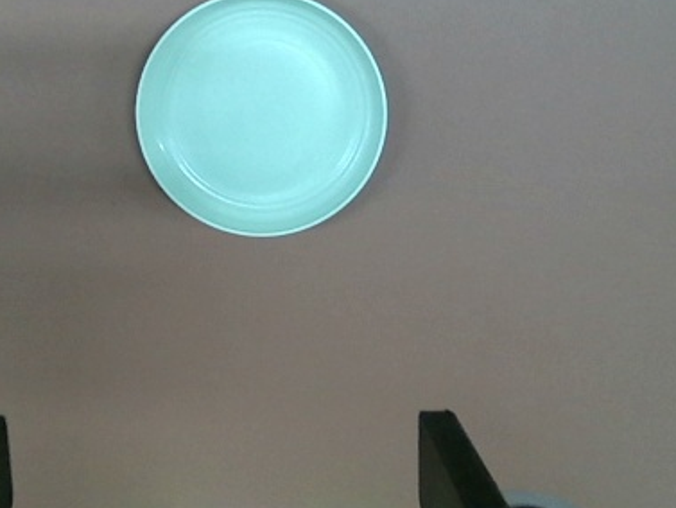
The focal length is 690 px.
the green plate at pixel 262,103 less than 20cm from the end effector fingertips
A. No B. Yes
A.
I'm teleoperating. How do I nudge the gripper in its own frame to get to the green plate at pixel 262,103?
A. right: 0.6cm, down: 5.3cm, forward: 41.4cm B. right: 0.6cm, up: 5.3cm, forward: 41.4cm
B.
